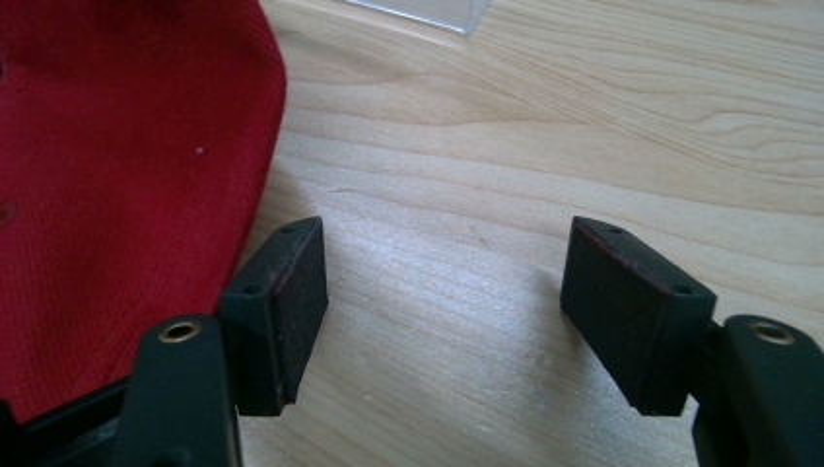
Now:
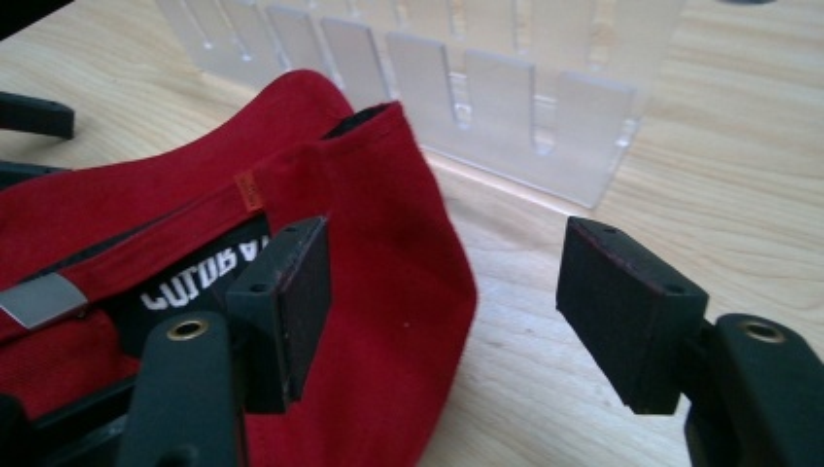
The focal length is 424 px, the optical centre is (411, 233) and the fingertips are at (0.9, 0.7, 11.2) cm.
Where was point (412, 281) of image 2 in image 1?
[213, 94]
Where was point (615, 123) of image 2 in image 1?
out of view
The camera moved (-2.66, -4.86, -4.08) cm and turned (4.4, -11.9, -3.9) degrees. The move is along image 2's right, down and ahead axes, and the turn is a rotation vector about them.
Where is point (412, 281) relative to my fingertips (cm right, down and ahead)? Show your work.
Match in image 1: (213, 94)
Lens distortion: small
Corrected for the turn = (213, 94) rotated by (-4.4, 11.9, 3.9) degrees = (323, 128)
Shift in y = 128 − 281 = -153 px
Pixels from centre = 128 − 233 = -105 px
Depth = (focal length × move down − pixels from centre × move ahead) ÷ shift = (424 × (-4.86) − (-105) × (-4.08)) ÷ (-153) = (-2060.64 − 428.4) ÷ (-153) = -2489.04 ÷ (-153) = 16.3 cm
Right of the camera = (x − centre x) × depth ÷ focal length = (412 − 411) × 16.3 ÷ 424 = 0.0 cm
Down from the camera = (y − centre y) × depth ÷ focal length = (281 − 233) × 16.3 ÷ 424 = 1.8 cm
From the fingertips = (right, down, depth) − fingertips = (0.0, 1.8, 16.3) − (0.9, 0.7, 11.2) = (-0.9, 1.1, 5.1) cm
Would closing now pinch that exact spot? no
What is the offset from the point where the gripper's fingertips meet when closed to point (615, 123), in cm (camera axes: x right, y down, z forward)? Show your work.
Match in image 1: out of view, so can't triangulate
Depth by eye ≈ 15.2 cm
Right of the camera = (x − centre x) × depth ÷ focal length = (615 − 411) × 15.2 ÷ 424 = 7.3 cm
Down from the camera = (y − centre y) × depth ÷ focal length = (123 − 233) × 15.2 ÷ 424 = -3.9 cm
From the fingertips = (right, down, depth) − fingertips = (7.3, -3.9, 15.2) − (0.9, 0.7, 11.2) = (6.4, -4.6, 4.0) cm
Would closing now pinch that exact spot? no
